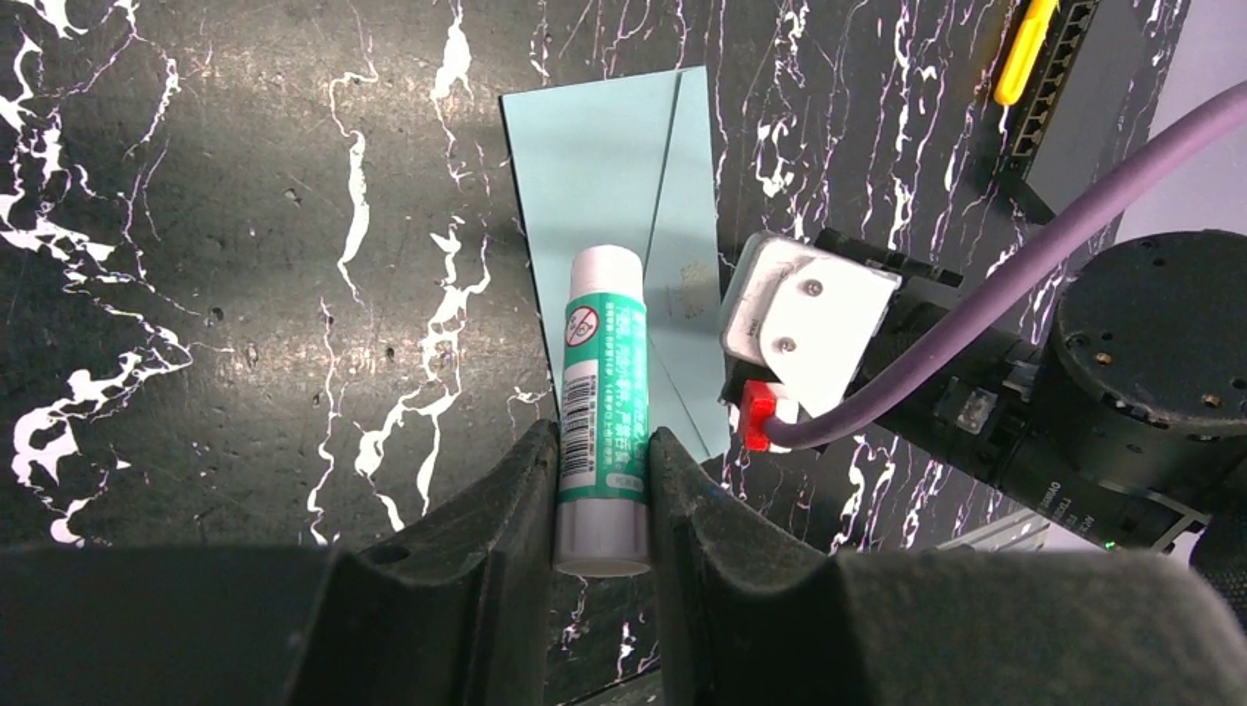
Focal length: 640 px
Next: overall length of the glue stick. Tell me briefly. Around 7.4 cm long.
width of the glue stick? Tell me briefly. About 1.9 cm across.
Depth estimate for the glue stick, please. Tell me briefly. Depth: 13.3 cm.
